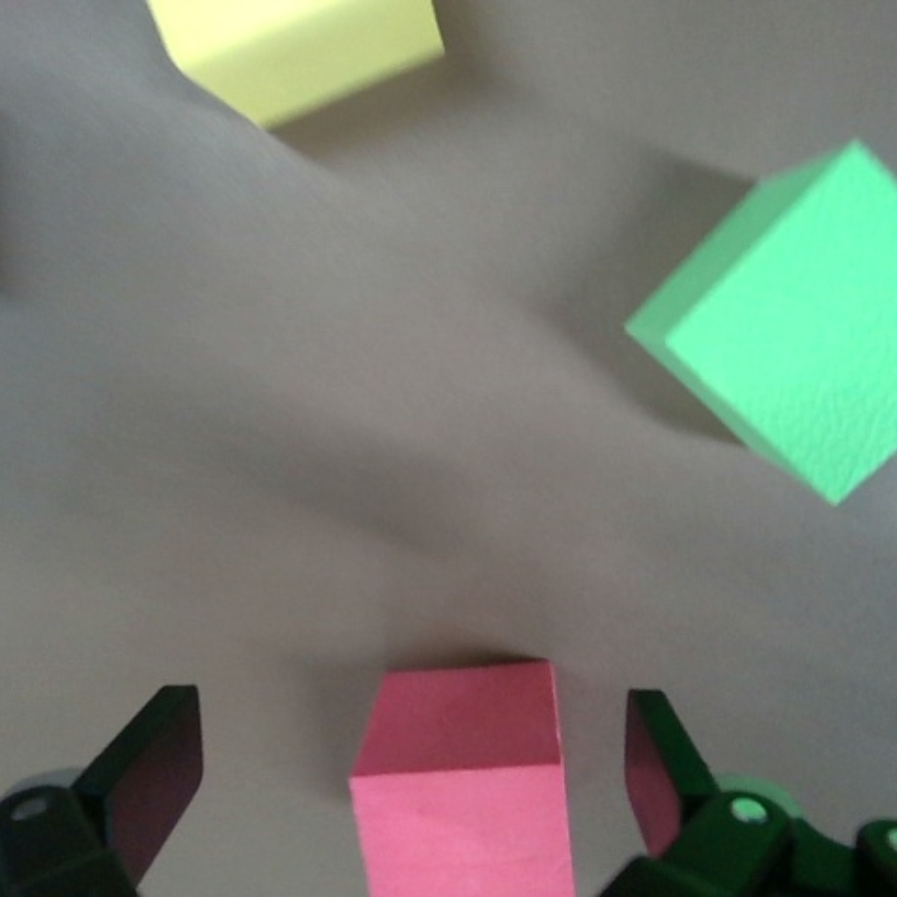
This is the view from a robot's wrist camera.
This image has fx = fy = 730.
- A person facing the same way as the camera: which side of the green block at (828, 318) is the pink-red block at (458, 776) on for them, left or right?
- left
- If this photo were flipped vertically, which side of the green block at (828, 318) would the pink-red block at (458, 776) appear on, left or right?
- left
